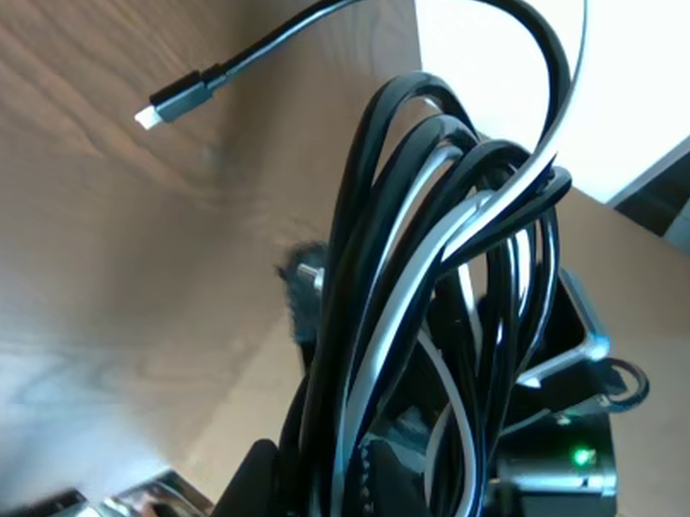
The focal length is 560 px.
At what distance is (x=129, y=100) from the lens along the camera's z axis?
0.372 metres

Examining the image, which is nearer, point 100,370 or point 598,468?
point 598,468

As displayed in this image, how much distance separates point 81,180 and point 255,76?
0.610 ft

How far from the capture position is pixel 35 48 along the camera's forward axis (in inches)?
11.45

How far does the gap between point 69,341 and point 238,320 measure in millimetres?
371

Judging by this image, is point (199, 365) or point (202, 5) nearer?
point (202, 5)

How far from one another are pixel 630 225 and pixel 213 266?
70.2 cm

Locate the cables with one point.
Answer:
[461,259]

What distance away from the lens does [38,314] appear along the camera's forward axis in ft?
1.368

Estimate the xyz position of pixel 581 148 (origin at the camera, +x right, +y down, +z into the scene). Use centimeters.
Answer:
(34.2, -16.0, 82.3)

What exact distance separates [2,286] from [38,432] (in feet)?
0.713

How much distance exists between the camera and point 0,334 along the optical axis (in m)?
0.393

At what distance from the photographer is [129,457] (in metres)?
0.762

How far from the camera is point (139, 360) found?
614mm

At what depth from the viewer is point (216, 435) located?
1.020 m

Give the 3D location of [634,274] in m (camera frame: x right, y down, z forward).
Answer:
(0.478, 0.027, 0.932)

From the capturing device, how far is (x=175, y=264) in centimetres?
56.1
